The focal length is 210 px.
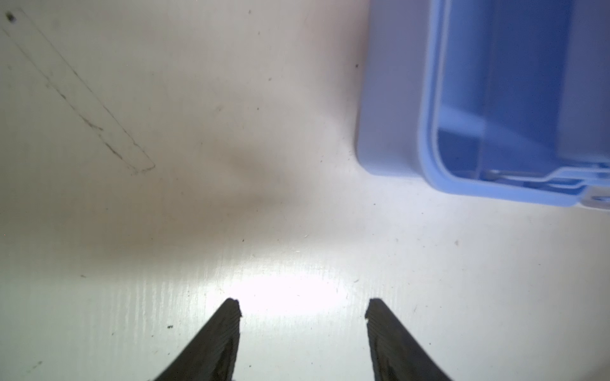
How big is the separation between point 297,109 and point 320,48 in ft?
0.148

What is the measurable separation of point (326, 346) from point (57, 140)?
211 mm

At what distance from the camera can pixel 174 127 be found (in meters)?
0.127

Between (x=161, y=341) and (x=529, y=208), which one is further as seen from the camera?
(x=529, y=208)

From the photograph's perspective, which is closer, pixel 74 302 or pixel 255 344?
pixel 74 302

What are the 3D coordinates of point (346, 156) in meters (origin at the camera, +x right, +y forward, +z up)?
(0.032, 0.164, 0.025)

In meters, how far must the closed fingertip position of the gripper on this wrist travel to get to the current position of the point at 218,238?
0.074

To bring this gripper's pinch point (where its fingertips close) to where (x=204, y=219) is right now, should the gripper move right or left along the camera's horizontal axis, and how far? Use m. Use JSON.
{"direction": "left", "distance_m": 0.063}

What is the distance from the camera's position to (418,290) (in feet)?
0.639

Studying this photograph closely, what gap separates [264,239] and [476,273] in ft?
0.731

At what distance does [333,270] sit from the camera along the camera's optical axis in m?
0.166

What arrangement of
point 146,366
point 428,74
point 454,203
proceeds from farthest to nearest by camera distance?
point 454,203 > point 146,366 > point 428,74

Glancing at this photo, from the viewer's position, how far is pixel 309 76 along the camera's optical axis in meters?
0.151

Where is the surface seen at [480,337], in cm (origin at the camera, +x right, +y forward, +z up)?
(18.9, 22.7, -14.7)

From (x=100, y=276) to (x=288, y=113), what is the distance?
0.144 m

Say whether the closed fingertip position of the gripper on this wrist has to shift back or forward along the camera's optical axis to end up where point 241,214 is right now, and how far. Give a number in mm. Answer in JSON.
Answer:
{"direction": "forward", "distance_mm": 48}

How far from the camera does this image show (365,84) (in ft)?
0.527

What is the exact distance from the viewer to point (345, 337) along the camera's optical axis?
173 millimetres

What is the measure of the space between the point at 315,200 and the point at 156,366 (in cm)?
14.0

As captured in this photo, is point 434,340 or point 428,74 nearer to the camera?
point 428,74

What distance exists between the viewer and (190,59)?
5.03 inches

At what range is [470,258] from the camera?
215mm

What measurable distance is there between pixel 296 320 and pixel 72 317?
13.1 centimetres

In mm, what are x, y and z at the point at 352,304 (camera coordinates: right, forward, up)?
(39, 173, -87)

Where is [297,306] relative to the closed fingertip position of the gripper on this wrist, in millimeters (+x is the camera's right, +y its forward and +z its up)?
(-4, 65, -30)

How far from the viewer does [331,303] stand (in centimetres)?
16.8

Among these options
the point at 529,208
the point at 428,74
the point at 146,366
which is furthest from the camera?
the point at 529,208
